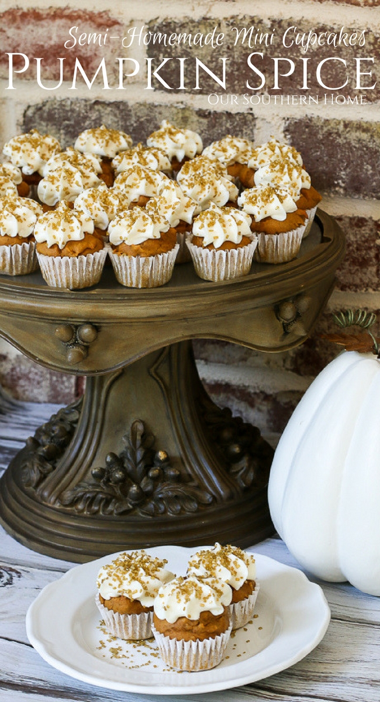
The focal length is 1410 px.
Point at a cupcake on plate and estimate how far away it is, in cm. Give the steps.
Location: (192, 622)
Endpoints: (188, 670), (196, 578)
Size in the image = sqrt((196 - 188)^2 + (670 - 578)^2) = 92 px
Real size: about 5.6 cm
Distance = focal length * real size / size in the image = 1410 * 5.6 / 92 = 85.8 cm
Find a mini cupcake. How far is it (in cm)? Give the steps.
Location: (130, 593)
Endpoints: (118, 637), (142, 550)
Size in the image = sqrt((142 - 118)^2 + (637 - 550)^2) = 90 px
Real size: about 5.7 cm
Distance = focal length * real size / size in the image = 1410 * 5.7 / 90 = 89.3 cm
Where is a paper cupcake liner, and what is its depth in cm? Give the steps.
Location: (192, 650)
Endpoints: (158, 650), (225, 651)
Size in the image = sqrt((225 - 158)^2 + (651 - 650)^2) = 67 px
Real size: about 4.0 cm
Distance = focal length * real size / size in the image = 1410 * 4.0 / 67 = 84.2 cm
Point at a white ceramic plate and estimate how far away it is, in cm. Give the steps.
Location: (142, 664)
Endpoints: (28, 639), (327, 624)
Size in the image = sqrt((327 - 28)^2 + (639 - 624)^2) = 299 px
Real size: about 18.9 cm
Distance = focal length * real size / size in the image = 1410 * 18.9 / 299 = 89.1 cm
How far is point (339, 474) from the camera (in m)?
0.933
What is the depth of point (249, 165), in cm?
106.2
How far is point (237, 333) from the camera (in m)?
0.935
